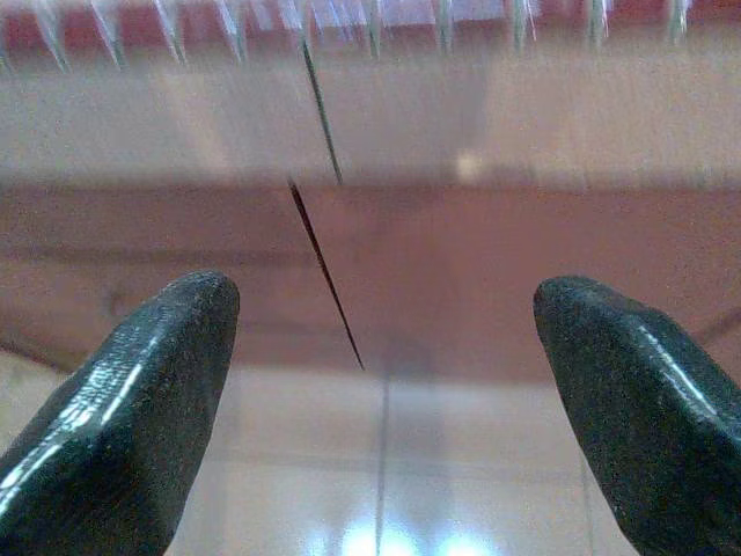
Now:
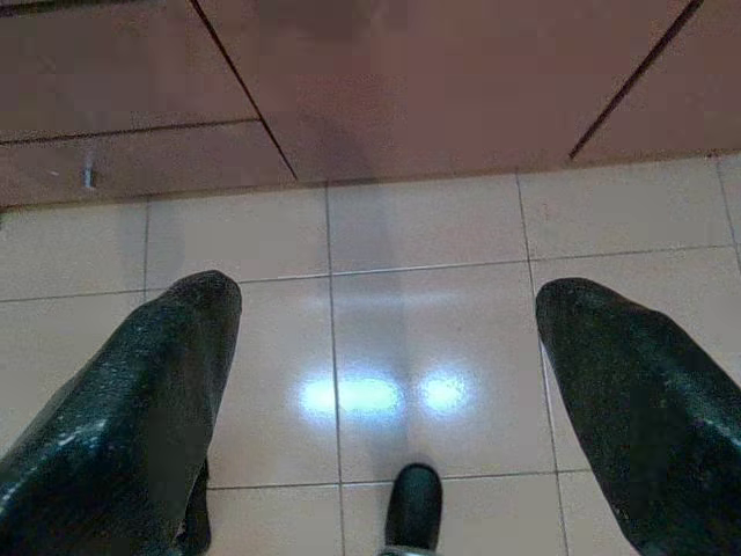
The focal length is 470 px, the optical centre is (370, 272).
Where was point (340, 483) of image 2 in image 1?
out of view
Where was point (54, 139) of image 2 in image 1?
hidden
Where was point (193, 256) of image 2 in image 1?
[252, 425]
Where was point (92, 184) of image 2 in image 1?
hidden
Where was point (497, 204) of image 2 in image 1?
[552, 412]
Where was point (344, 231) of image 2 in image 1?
[400, 420]
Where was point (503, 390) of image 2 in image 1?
out of view
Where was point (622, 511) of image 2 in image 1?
on the gripper
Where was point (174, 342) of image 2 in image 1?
on the gripper
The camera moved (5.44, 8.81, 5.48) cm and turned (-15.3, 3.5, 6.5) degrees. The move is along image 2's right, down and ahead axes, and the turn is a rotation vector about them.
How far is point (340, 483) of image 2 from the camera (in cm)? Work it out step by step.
Same point in image 1: out of view, so can't triangulate
Depth by eye ≈ 65.3 cm
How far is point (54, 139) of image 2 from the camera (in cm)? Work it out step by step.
Same point in image 1: hidden, so can't triangulate
Depth by eye ≈ 53.8 cm
